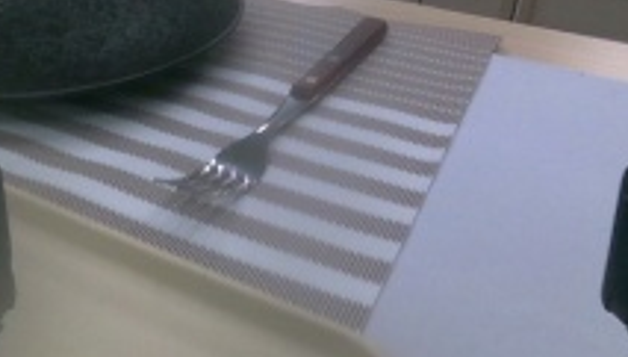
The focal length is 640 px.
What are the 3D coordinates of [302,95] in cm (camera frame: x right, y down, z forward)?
(-0.6, -4.0, 31.2)

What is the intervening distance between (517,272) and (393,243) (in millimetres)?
43

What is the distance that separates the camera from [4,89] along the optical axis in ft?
0.913

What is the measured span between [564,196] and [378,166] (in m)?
0.074

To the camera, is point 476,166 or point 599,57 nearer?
point 476,166

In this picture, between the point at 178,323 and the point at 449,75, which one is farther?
the point at 449,75

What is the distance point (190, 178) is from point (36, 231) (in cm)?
6.5

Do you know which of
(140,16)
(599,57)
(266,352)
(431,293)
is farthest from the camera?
(599,57)

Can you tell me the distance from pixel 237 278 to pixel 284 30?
203 mm

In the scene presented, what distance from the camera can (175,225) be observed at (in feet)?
0.786

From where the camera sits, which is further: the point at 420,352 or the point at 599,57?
the point at 599,57

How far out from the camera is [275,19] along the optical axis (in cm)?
39.4

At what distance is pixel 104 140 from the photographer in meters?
0.282

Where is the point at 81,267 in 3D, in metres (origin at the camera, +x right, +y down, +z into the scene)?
(-0.081, 0.031, 0.216)

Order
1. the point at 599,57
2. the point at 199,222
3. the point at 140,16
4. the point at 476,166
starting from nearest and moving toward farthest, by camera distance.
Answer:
1. the point at 199,222
2. the point at 476,166
3. the point at 140,16
4. the point at 599,57

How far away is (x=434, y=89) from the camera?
1.097ft

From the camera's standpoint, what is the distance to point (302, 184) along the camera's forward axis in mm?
265

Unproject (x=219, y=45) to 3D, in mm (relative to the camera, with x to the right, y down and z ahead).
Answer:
(-55, -76, 362)

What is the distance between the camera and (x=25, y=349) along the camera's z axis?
0.189m

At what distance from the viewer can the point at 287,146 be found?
0.286 metres

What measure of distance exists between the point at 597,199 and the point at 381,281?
0.103 meters

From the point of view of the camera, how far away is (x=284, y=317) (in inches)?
7.66

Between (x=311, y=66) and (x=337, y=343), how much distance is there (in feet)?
0.638
